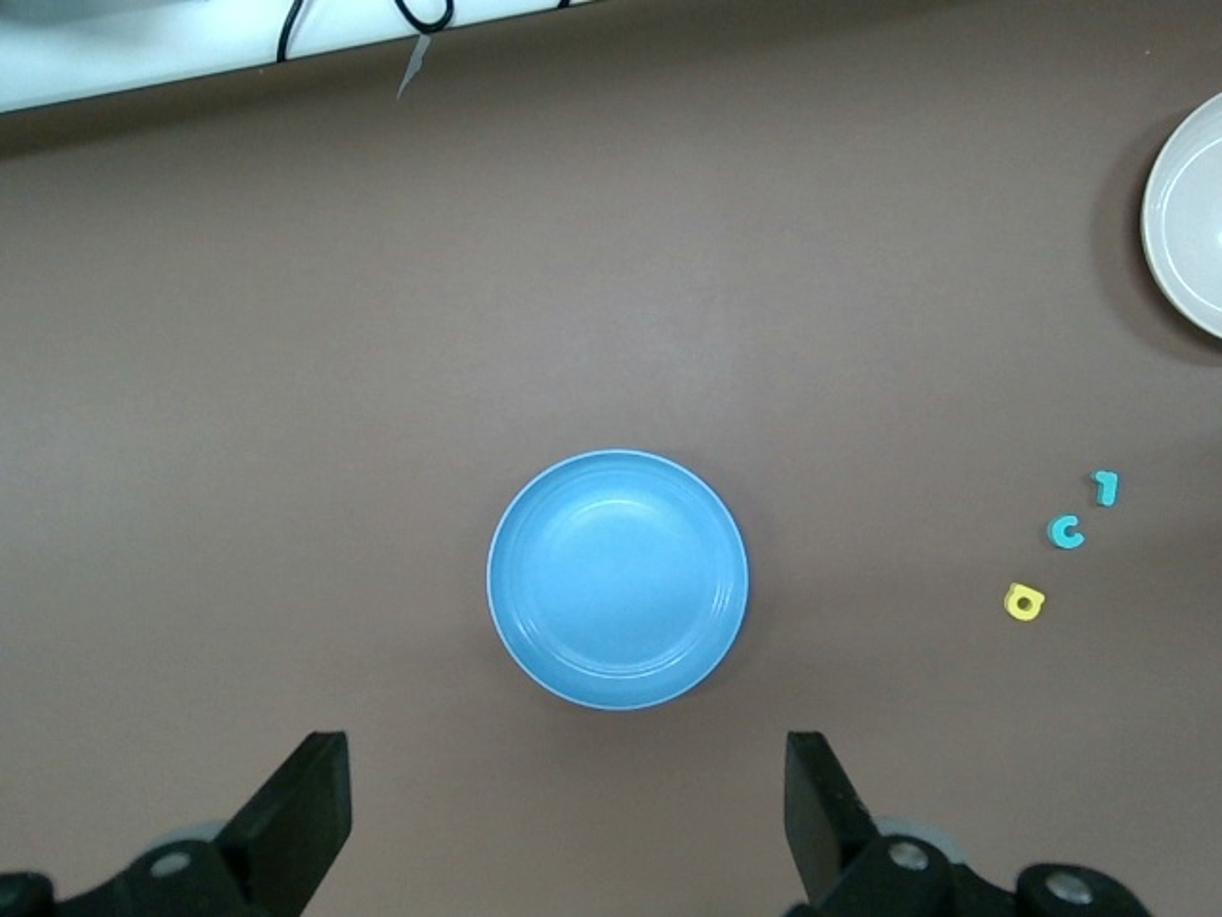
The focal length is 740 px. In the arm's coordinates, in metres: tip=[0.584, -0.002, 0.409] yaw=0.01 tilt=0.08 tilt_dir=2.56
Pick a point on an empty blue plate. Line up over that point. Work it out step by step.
Empty blue plate: at (615, 579)
Where the gripper would land: (639, 523)
Gap right in the picture ≈ -0.019 m
Gap up in the picture ≈ -0.043 m
Picture right, in the arm's axes = (cos(yaw), sin(yaw)) = (cos(0.01), sin(0.01)) = (1.000, 0.010)
Picture up, in the arm's axes = (-sin(yaw), cos(yaw)) = (-0.010, 1.000)
Move = gap right × picture right + gap up × picture up = -0.019 × (1.000, 0.010) + (-0.043) × (-0.010, 1.000) = (-0.019, -0.043) m
Target = tip + move = (0.584, -0.002) + (-0.019, -0.043) = (0.565, -0.045) m
Length of the move = √((-0.019)² + (-0.043)²) = 0.047 m
Lined up before moving (within 0.02 m)? 0.047 ≥ 0.02, so no
